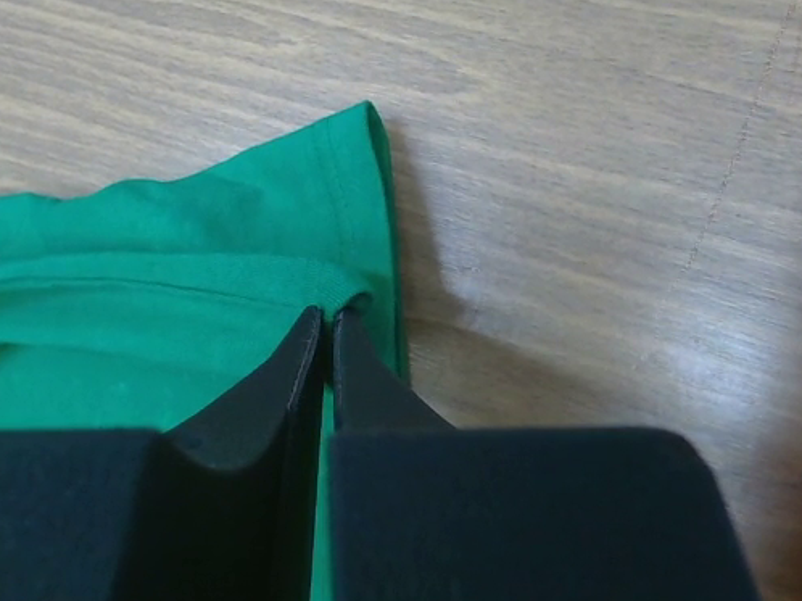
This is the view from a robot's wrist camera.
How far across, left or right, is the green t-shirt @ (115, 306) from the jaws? left 75 millimeters
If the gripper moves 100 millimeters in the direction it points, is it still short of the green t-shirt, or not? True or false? false
